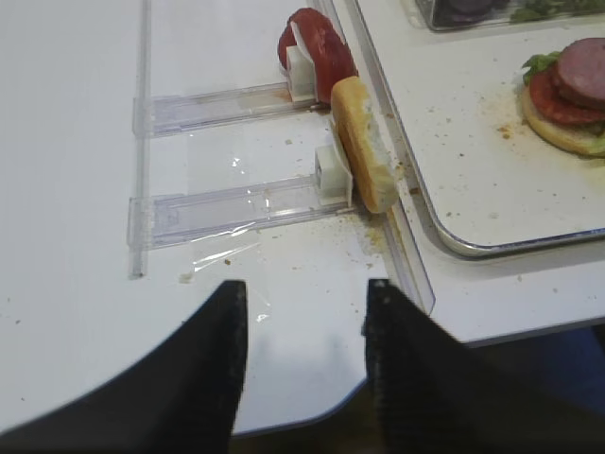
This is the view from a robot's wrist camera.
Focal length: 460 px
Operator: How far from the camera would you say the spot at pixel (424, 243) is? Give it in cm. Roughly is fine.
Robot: 31 centimeters
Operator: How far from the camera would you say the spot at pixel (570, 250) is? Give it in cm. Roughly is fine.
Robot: 30 centimeters
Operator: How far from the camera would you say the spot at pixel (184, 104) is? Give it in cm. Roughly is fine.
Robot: 39 centimeters
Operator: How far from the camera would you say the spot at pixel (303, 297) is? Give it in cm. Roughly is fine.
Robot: 29 centimeters
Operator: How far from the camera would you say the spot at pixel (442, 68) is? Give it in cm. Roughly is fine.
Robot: 40 centimeters
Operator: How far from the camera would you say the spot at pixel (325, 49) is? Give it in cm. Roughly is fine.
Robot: 34 centimeters
